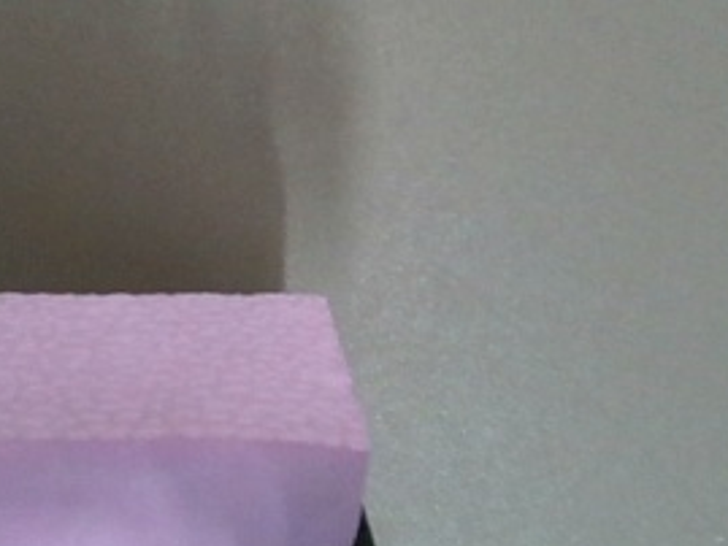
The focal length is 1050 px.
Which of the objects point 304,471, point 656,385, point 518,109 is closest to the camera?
point 304,471

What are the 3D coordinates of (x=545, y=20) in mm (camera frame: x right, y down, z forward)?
(34, -48, 201)

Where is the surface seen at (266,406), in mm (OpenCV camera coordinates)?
(-13, 18, 141)

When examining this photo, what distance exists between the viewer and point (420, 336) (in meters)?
0.22

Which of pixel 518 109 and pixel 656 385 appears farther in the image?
pixel 656 385

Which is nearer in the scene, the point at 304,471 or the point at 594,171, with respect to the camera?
the point at 304,471

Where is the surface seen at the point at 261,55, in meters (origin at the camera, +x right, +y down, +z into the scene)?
(-0.019, -0.041, 0.195)

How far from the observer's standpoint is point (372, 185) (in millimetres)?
206

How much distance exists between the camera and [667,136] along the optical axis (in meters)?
0.21

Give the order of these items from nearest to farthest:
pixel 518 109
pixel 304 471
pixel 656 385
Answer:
pixel 304 471
pixel 518 109
pixel 656 385

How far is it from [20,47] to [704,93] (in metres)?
0.13

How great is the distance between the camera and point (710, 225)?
21.8 centimetres

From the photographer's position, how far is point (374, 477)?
22.3 cm

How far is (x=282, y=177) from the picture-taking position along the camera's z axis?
7.97 inches

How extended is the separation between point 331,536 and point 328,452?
12 mm

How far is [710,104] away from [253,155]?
0.09m

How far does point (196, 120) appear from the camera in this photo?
19.7 cm

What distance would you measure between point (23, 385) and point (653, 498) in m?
0.14

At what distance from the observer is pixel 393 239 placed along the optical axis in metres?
0.21

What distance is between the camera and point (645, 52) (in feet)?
0.68

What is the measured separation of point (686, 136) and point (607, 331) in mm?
41

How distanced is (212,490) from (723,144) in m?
0.13
